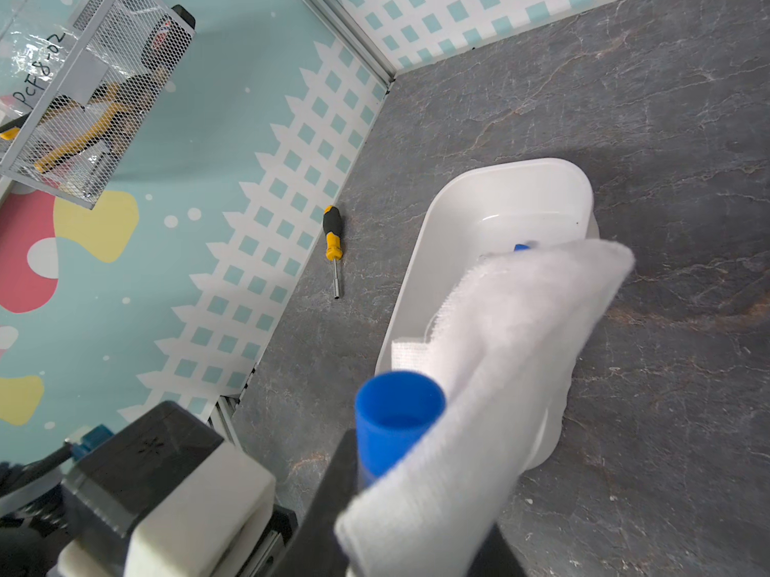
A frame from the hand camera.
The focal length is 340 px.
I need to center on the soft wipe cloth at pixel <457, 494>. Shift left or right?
The soft wipe cloth at pixel <457, 494>? right.
